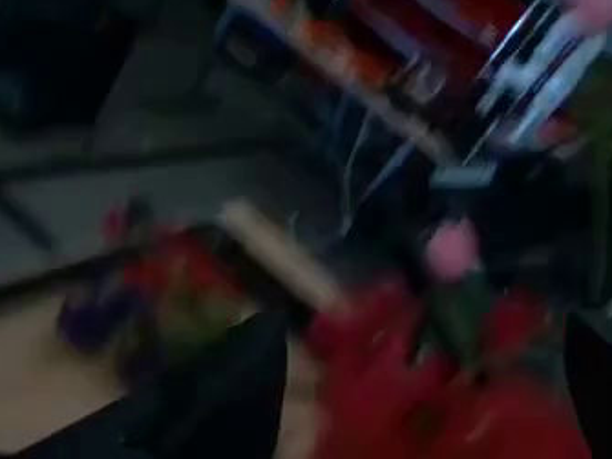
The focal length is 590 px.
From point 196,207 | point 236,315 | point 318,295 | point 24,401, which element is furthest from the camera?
point 196,207

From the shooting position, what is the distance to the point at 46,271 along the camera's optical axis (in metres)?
0.59

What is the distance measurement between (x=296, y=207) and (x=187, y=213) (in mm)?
762

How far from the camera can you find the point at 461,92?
10.705ft

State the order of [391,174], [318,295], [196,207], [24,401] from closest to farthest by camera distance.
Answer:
[24,401] < [318,295] < [196,207] < [391,174]

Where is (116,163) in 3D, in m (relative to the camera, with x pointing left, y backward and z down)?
(0.804, -2.652, -0.281)

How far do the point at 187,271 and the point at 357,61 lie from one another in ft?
8.25

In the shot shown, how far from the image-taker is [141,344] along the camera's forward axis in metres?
0.56

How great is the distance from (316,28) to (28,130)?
143.1cm

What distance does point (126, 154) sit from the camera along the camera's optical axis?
109.19 inches

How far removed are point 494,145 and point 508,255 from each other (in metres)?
2.19

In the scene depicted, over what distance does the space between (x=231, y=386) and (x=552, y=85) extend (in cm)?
263.0

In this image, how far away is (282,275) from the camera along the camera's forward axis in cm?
84.0

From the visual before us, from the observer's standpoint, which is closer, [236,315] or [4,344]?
[4,344]

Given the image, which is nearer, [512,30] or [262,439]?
[262,439]

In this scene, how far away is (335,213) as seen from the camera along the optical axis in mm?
3493

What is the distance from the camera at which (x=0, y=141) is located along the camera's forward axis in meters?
2.35

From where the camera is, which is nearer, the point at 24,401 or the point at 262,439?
the point at 262,439

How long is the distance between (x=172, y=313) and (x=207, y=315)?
3.6 cm

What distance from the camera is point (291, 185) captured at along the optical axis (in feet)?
11.41

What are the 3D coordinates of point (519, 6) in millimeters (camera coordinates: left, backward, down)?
(-1385, -3702, -1445)

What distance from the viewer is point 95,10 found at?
237.1 cm

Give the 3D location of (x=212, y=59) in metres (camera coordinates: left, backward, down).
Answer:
(0.525, -3.508, -0.979)
